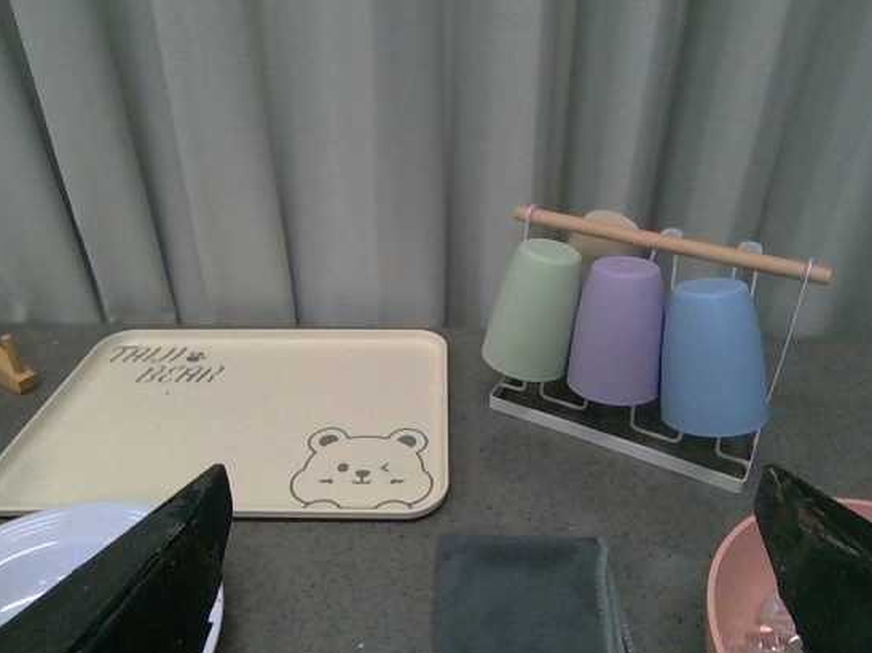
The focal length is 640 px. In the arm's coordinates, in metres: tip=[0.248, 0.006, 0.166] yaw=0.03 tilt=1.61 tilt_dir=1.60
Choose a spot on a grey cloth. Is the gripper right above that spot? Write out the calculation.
Grey cloth: pixel (530, 626)
Spot straight below the gripper: below the image
Offset right in the image ≈ 0.049 m
Offset up in the image ≈ 0.189 m
Image right, in the arm's axes = (cos(yaw), sin(yaw)) = (cos(0.03), sin(0.03)) = (1.000, 0.030)
Image up, in the arm's axes = (-sin(yaw), cos(yaw)) = (-0.030, 1.000)
Move = offset right × image right + offset up × image up = 0.049 × (1.000, 0.030) + 0.189 × (-0.030, 1.000) = (0.043, 0.190) m
Goal = tip + move = (0.248, 0.006) + (0.043, 0.190) = (0.291, 0.196) m
Length of the move = √(0.043² + 0.190²) = 0.195 m
Lined up (within 0.02 m)? 0.195 ≥ 0.02, so no
